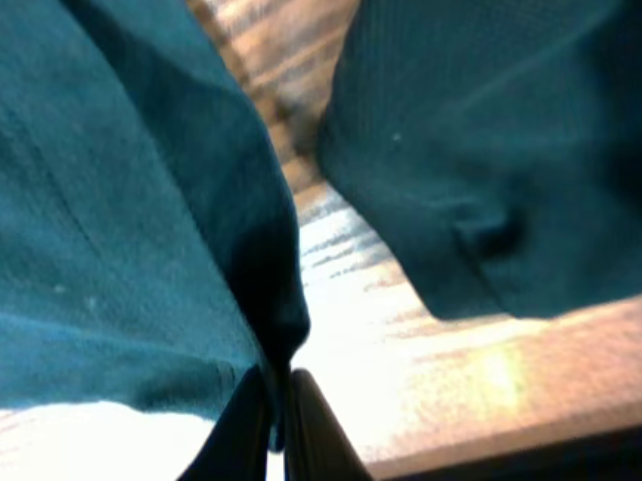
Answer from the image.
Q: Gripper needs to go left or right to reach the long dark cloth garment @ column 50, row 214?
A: Left.
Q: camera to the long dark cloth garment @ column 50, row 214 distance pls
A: 10.4 cm.
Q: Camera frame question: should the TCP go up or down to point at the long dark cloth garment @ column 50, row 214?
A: Up.
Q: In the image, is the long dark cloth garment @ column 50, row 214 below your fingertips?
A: No.
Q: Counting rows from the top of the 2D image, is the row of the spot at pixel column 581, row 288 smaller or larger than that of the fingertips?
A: Smaller.
